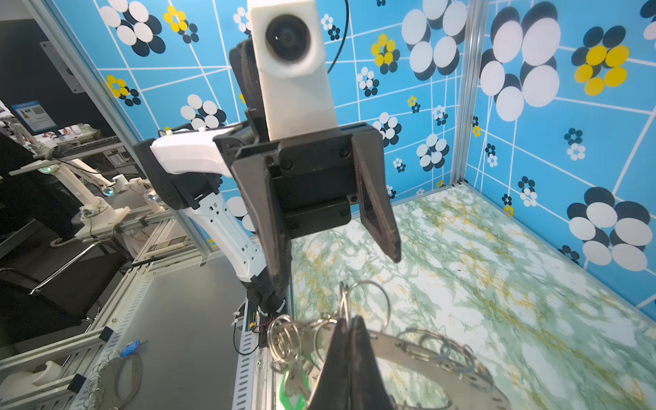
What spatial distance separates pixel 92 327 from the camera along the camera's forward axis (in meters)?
0.68

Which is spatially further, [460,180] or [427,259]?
[460,180]

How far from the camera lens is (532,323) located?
0.49 meters

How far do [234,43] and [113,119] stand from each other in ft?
1.17

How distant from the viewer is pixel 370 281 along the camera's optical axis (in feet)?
2.06

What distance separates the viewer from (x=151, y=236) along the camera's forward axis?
0.99 meters

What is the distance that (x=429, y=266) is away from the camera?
25.31 inches

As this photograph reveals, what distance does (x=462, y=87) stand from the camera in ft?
2.60

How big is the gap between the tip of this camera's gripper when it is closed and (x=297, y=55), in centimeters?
12.9

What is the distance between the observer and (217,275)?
0.75 m

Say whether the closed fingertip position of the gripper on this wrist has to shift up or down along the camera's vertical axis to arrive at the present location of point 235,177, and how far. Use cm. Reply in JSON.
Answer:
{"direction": "up", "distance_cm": 6.2}

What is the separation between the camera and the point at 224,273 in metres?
0.75

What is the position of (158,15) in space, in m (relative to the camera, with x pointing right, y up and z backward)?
(-0.436, 0.396, -0.530)

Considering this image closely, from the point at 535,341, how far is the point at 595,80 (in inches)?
20.64

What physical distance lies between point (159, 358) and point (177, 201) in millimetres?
429

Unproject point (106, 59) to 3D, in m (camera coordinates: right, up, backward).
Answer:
(-0.571, 0.307, -0.544)

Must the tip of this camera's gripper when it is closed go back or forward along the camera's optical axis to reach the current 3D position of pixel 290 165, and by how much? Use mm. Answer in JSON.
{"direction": "forward", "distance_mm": 64}

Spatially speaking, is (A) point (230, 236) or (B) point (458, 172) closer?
(A) point (230, 236)

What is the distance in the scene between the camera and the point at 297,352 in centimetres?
33.6

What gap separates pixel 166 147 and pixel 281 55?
345 millimetres

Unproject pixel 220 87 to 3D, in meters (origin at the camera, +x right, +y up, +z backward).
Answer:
(-0.345, 0.285, -0.628)

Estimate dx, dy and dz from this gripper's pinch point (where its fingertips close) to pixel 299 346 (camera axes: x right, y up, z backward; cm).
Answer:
(-6.5, -14.4, -22.6)

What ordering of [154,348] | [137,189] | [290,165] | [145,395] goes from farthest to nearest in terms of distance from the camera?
1. [137,189]
2. [154,348]
3. [145,395]
4. [290,165]

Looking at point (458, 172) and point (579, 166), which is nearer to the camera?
point (579, 166)

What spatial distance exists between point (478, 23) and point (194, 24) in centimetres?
77.5

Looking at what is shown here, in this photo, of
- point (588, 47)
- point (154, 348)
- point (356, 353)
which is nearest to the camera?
point (356, 353)

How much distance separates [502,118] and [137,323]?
4.010 ft
